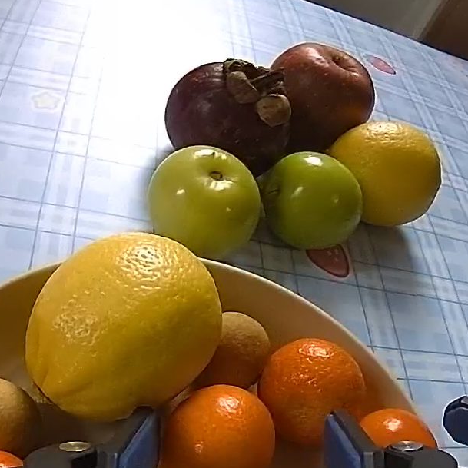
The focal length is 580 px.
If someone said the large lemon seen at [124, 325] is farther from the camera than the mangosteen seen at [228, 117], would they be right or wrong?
wrong

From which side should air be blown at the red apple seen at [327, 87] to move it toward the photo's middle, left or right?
right

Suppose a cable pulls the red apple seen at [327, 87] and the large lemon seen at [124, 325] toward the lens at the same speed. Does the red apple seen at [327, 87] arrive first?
no

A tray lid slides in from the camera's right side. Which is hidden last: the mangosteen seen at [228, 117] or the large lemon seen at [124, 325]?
the large lemon

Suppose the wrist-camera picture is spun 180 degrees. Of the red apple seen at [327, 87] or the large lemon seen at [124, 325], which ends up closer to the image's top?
the large lemon

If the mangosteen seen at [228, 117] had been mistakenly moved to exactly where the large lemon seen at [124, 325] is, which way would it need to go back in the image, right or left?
right

